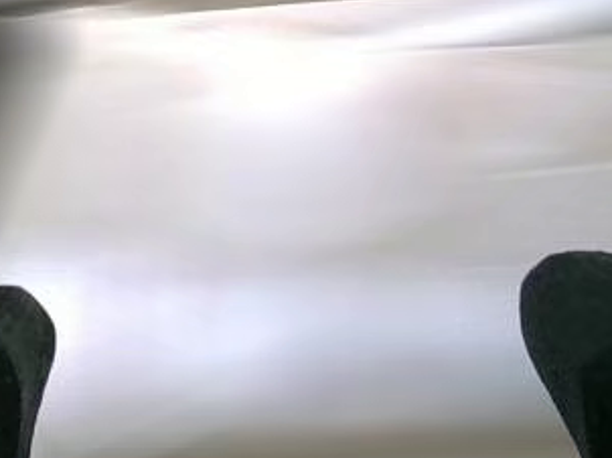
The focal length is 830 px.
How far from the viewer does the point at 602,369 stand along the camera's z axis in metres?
0.09

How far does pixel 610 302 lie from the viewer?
0.09 meters

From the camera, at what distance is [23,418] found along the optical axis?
9.0cm

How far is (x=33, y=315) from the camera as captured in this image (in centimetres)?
9.7

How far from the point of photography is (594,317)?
8.9cm

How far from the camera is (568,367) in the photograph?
0.09m

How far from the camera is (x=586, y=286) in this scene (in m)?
0.09
